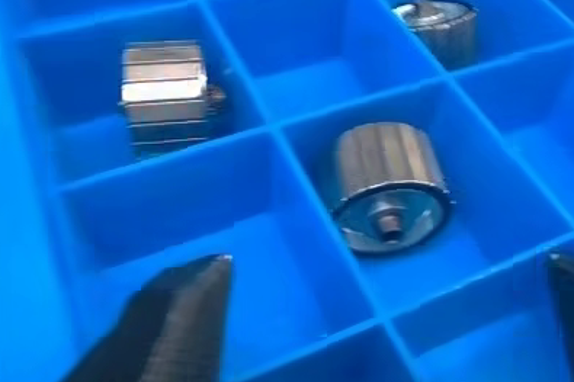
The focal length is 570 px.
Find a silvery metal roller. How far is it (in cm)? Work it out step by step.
Pixel: (387, 195)
Opposite edges: (360, 127), (406, 247)
Span in the image = sqrt((406 - 360)^2 + (247 - 127)^2) = 129 px
Real span: about 3.4 cm
Depth = focal length * real span / span in the image = 570 * 3.4 / 129 = 15.0 cm
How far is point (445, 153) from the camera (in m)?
0.16
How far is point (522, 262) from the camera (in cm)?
12.5
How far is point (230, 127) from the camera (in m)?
0.16
